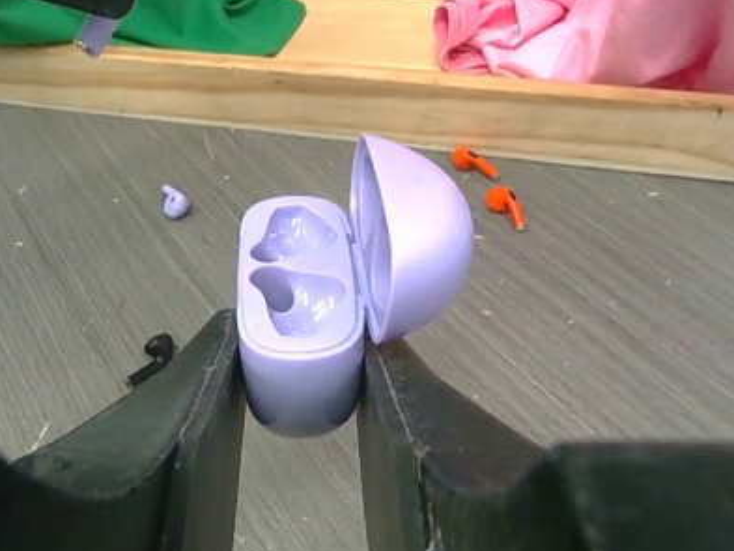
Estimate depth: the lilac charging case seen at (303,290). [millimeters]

123

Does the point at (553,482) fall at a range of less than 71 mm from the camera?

Yes

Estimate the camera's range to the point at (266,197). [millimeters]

460

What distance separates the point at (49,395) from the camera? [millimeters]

353

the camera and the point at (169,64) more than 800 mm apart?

No

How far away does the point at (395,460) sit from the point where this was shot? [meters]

0.080

